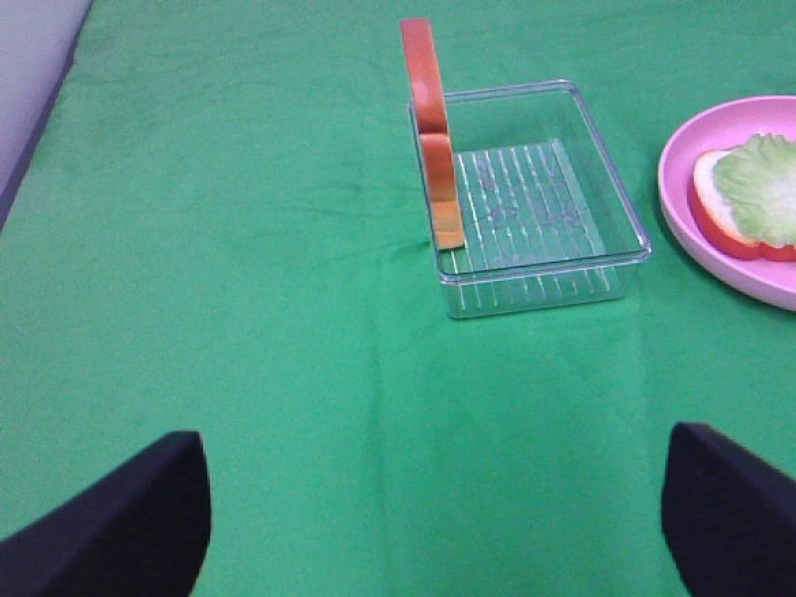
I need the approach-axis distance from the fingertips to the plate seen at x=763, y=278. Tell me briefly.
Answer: The plate seen at x=763, y=278: 29.1 cm.
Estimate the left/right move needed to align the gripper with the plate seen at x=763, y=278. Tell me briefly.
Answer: Looks like 20.8 cm right.
